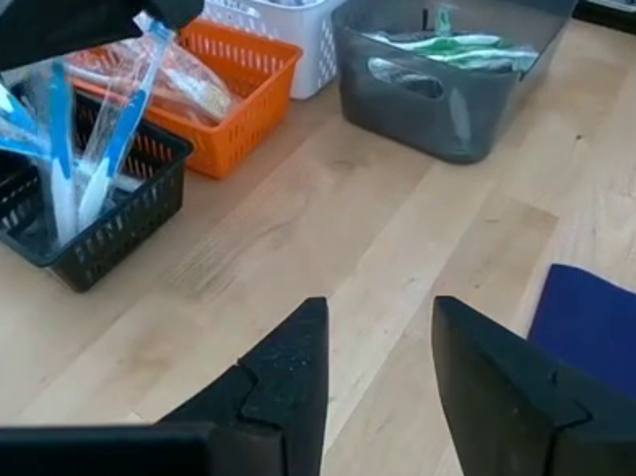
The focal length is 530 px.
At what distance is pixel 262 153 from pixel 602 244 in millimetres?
239

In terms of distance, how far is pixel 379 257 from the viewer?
12.82 inches

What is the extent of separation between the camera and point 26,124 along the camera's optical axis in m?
0.34

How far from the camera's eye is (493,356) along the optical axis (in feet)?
0.25

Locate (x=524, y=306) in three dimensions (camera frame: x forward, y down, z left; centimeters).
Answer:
(30.1, 3.9, -11.9)

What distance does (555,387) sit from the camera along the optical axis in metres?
0.07

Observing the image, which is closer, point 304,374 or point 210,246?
point 304,374

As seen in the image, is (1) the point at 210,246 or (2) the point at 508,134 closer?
(1) the point at 210,246

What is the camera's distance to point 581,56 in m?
0.47

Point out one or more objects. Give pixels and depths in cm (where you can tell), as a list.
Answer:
- orange basket (218,106): 34.6 cm
- black mesh basket (88,242)

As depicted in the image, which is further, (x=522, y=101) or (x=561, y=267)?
(x=522, y=101)

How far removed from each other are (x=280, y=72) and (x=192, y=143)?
0.273ft

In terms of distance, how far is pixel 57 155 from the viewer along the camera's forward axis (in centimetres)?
32.9

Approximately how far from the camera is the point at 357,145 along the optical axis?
0.40 m

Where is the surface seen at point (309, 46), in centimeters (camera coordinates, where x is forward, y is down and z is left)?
(38.8, -14.3, 0.6)

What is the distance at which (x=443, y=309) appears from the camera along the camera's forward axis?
0.10 meters

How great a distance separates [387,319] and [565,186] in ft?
0.56

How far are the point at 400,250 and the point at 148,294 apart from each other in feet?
0.51
